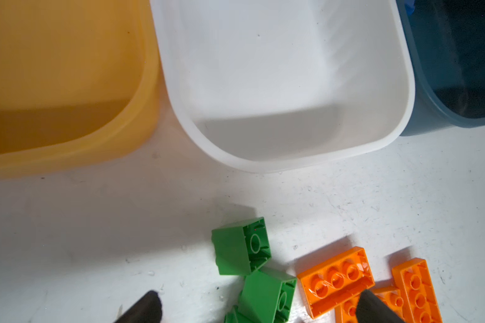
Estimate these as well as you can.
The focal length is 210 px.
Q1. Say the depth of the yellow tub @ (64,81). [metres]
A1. 0.149

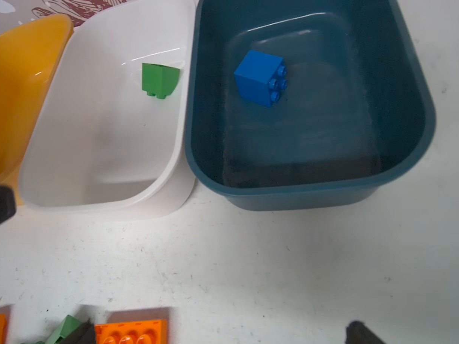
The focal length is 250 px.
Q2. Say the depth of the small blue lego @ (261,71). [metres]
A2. 0.241

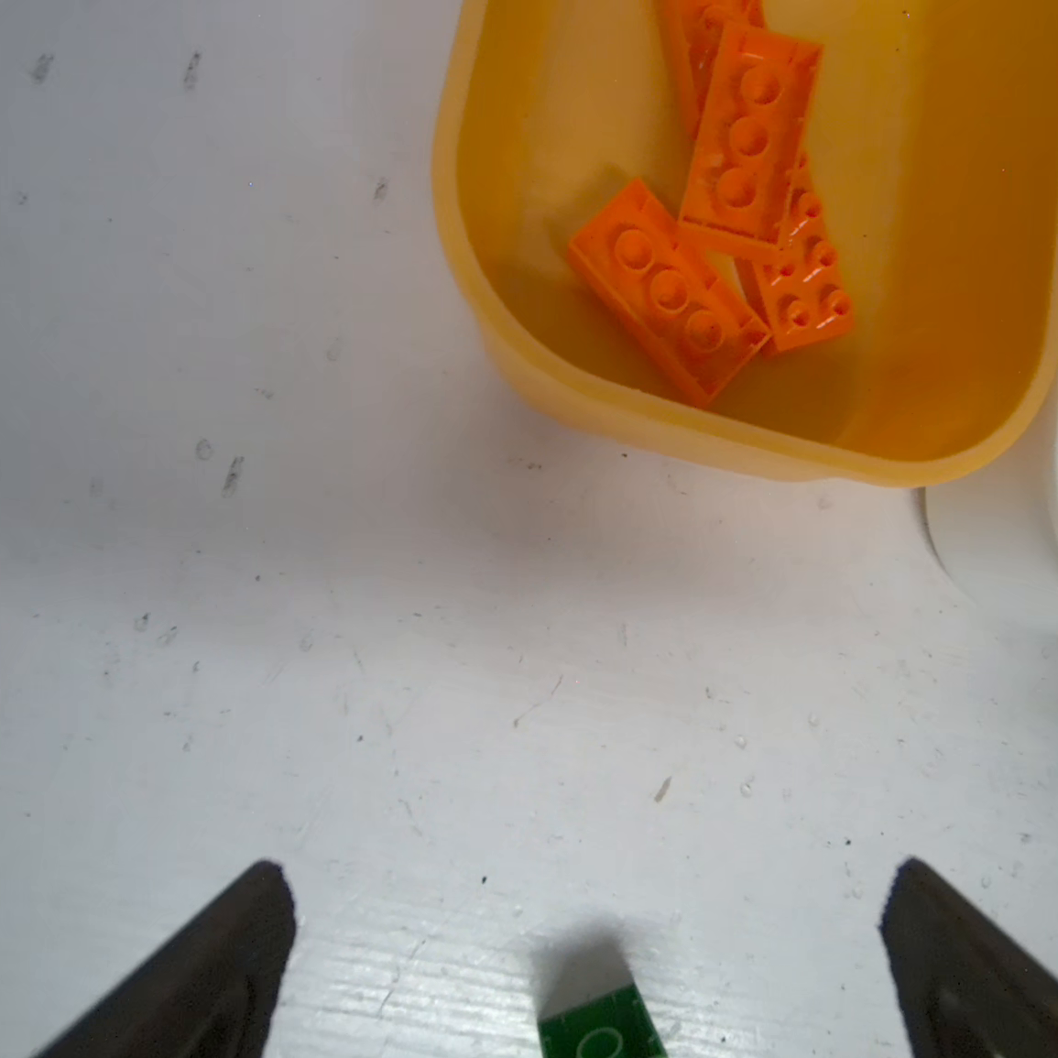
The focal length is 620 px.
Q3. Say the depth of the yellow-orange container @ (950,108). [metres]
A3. 0.212

